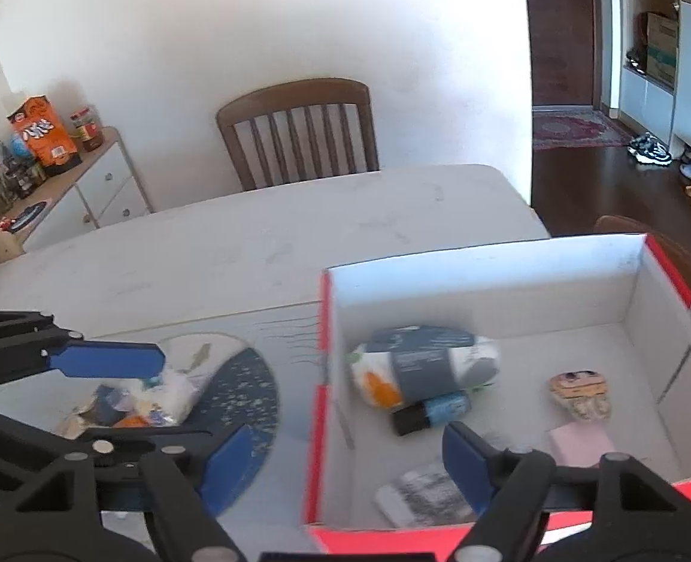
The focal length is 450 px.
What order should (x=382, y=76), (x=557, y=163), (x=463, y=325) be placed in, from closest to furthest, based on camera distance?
(x=463, y=325), (x=382, y=76), (x=557, y=163)

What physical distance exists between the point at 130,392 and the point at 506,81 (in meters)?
1.28

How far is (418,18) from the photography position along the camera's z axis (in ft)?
3.56

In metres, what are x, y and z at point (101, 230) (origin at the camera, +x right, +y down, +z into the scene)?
(-0.476, -0.109, 0.779)

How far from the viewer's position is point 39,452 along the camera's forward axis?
11.3cm

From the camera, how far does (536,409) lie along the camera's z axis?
33.6 centimetres

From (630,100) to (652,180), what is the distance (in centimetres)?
78.4

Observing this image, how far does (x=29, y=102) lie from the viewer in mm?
982

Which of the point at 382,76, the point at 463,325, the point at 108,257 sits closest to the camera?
the point at 463,325

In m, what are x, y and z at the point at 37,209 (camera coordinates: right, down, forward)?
(-0.786, -0.204, 0.938)

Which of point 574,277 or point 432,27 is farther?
point 432,27

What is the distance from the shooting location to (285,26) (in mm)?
1104

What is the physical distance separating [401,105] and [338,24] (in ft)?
1.02

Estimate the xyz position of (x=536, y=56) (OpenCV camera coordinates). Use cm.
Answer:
(125.6, -153.8, 252.7)

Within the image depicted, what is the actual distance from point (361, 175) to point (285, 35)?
0.70m

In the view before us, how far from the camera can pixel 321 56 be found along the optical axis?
1167mm

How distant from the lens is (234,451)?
4.22 inches

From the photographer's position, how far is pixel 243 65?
1178 millimetres

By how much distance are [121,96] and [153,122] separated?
0.468ft

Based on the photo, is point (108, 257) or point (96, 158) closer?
point (108, 257)

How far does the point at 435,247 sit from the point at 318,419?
1.079ft

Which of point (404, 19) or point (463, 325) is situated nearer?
point (463, 325)

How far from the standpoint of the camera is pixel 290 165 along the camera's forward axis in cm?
134.9
